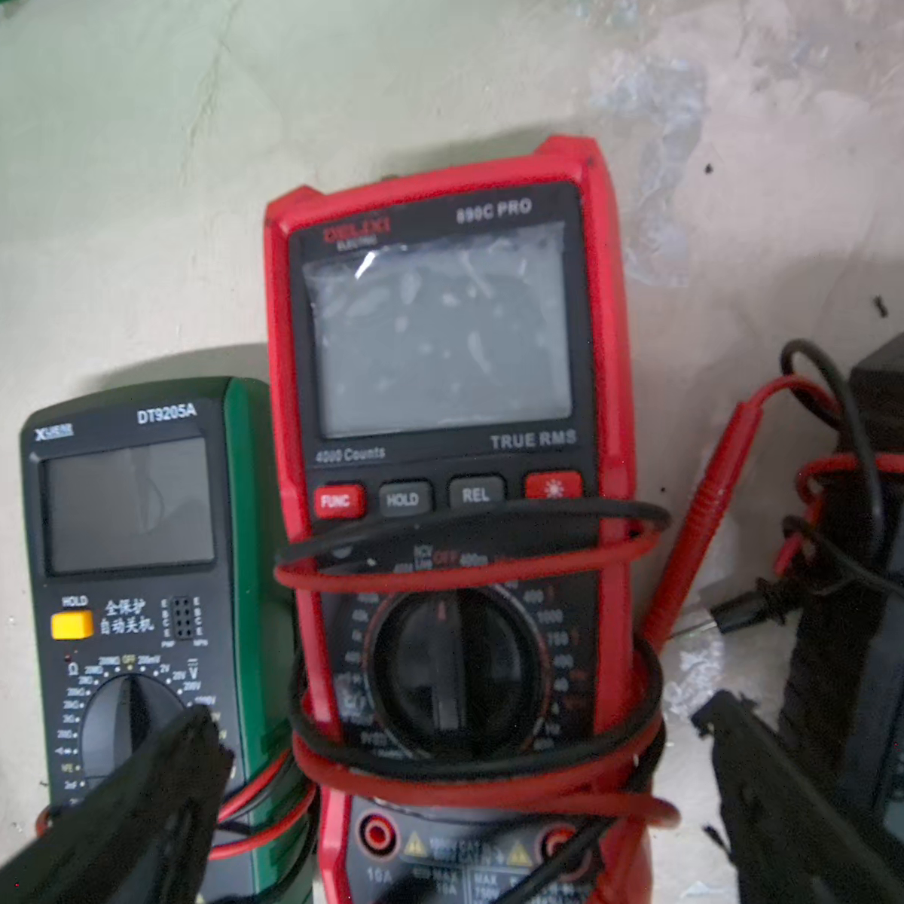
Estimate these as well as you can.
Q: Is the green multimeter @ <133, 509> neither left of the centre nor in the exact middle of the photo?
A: no
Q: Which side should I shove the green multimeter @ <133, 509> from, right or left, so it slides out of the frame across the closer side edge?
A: right
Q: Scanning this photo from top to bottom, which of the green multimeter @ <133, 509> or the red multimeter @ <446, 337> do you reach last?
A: the green multimeter
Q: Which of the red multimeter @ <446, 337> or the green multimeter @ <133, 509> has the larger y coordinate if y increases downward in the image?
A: the green multimeter
